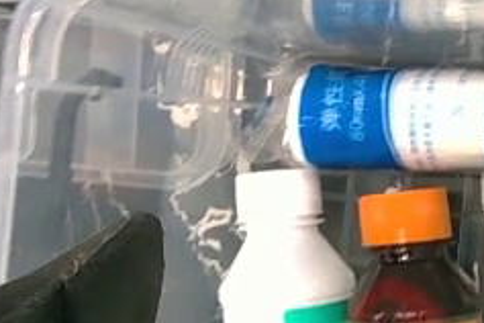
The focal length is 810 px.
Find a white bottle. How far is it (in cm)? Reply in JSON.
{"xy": [286, 291], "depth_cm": 25.5}
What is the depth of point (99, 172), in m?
0.23
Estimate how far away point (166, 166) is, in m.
0.28
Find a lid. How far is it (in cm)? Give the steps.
Location: (405, 215)
Edges: (360, 221), (448, 213)
Apparent span = √((448 − 360)² + (221 − 213)²) = 88 px
Real span ≈ 2.7 cm
Distance from the camera = focal length × real span ÷ apparent span = 810 × 2.7 ÷ 88 = 24.9 cm
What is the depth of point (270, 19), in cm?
20.2
